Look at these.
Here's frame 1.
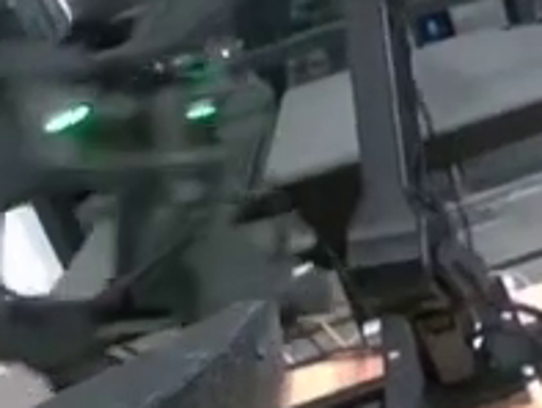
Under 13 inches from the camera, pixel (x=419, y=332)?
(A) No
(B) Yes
A
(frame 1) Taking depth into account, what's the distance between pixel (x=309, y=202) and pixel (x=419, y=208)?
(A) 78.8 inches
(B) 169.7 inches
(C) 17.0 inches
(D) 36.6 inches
C
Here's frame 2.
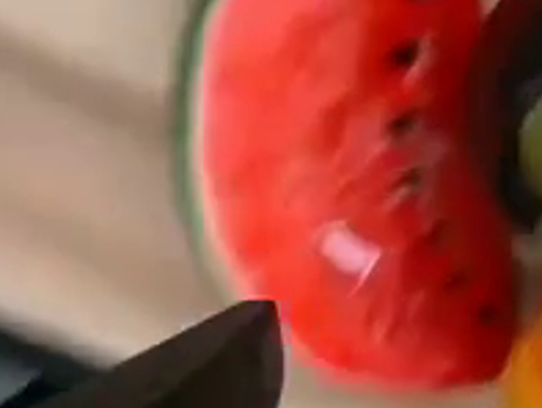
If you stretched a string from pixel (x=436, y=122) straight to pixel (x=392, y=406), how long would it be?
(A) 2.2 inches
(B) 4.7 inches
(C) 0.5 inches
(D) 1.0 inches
B
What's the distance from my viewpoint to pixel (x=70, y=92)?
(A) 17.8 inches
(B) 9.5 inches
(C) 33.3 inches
B
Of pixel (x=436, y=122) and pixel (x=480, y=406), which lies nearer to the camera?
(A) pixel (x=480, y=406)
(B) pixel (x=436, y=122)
B
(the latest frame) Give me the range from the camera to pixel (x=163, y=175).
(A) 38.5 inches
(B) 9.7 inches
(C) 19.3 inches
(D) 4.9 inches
B
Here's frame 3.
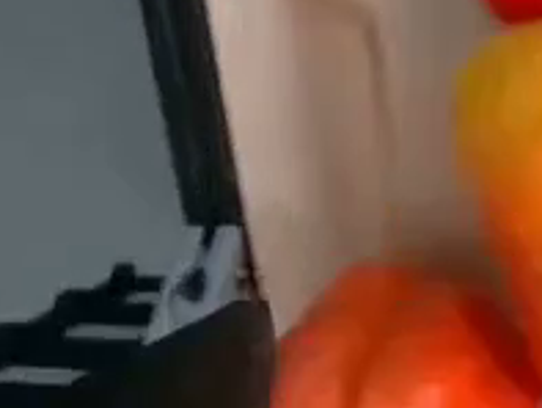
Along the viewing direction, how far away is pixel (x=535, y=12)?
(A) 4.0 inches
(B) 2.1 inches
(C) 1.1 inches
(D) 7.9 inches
D
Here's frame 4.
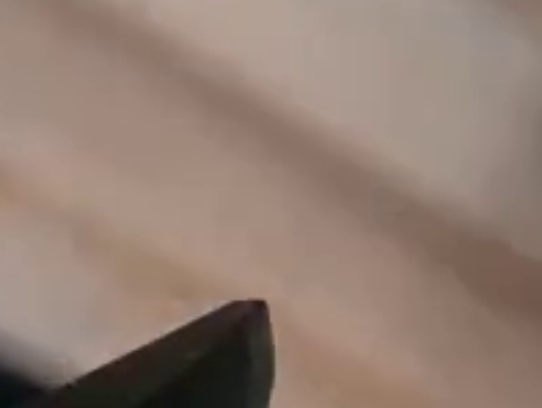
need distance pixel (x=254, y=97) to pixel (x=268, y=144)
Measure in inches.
0.4 inches
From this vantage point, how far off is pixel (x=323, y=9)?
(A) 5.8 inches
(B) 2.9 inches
A
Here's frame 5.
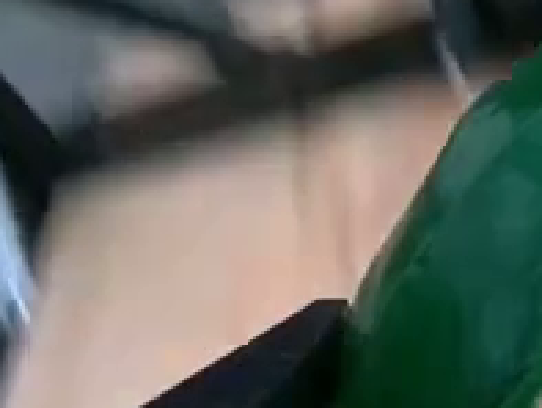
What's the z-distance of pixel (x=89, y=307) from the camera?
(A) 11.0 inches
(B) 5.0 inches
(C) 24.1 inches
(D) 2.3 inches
C
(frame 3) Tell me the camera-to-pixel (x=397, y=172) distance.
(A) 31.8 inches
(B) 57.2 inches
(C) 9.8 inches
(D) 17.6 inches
C
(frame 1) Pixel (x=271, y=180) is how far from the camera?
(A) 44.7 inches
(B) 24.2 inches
A
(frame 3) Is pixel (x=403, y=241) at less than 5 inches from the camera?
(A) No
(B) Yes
A
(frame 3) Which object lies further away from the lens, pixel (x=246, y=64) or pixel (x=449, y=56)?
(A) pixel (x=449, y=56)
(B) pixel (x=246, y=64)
B
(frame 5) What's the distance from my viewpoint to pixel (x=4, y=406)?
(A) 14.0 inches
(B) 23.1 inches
B
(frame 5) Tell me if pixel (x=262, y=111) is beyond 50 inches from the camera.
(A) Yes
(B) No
B
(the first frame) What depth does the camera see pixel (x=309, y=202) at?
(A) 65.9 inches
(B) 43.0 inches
B
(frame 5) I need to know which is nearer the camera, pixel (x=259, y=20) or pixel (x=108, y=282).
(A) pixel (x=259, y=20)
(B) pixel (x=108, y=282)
B
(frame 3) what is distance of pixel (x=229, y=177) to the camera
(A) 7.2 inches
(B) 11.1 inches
B
